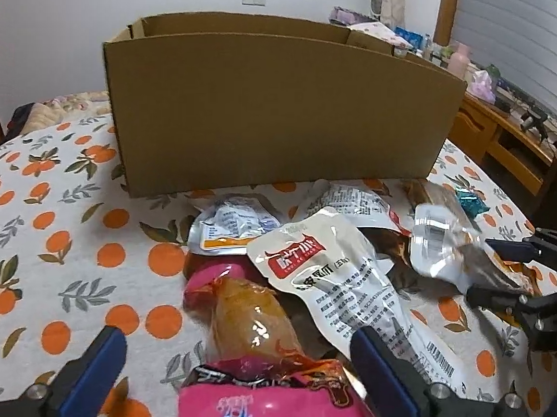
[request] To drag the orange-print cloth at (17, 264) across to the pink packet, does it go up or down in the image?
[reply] down
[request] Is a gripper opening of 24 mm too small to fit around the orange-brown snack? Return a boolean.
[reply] true
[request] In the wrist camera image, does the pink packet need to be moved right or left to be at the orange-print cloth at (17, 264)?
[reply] left
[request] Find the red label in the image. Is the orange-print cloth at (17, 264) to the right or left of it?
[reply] left
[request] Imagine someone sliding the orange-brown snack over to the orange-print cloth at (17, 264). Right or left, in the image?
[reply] left
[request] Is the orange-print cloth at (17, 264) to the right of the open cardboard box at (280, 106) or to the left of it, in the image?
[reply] left
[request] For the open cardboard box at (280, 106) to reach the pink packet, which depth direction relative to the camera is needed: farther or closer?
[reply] closer
